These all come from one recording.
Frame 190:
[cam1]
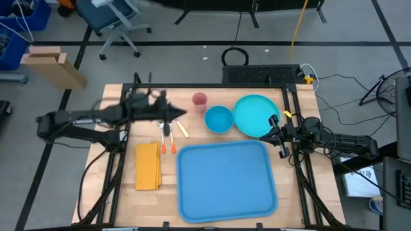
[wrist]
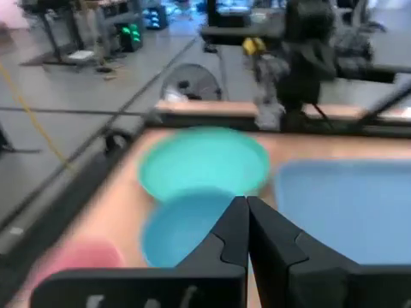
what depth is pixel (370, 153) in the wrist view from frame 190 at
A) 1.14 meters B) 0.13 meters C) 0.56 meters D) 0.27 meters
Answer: C
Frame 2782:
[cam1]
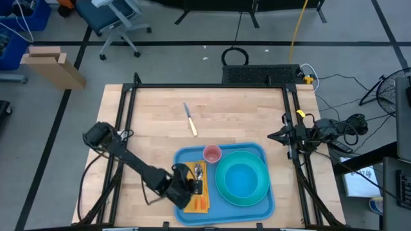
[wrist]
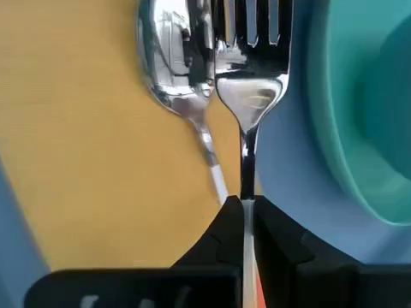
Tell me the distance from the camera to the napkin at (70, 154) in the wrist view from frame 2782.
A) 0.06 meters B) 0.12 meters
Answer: B
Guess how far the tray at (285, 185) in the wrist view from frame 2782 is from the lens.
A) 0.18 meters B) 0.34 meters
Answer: A
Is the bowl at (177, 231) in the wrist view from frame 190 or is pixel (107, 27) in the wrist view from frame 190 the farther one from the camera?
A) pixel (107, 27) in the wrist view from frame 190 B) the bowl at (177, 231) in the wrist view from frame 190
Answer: A
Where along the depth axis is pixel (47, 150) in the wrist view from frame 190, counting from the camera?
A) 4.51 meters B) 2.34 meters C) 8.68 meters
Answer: B
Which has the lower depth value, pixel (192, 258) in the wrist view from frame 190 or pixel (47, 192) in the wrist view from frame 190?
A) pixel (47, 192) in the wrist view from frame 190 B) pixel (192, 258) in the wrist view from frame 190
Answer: B
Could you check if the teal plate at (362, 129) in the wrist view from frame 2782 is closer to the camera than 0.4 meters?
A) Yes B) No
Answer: A
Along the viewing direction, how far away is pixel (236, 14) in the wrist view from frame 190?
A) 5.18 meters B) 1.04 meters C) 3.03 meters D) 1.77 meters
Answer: B
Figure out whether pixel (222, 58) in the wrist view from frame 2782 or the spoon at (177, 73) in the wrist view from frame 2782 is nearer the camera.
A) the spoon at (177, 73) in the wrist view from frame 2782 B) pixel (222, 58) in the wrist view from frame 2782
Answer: B
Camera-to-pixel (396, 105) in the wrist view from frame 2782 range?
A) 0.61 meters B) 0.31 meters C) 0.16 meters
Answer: C
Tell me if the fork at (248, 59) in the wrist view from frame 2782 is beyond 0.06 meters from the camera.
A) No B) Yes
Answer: B
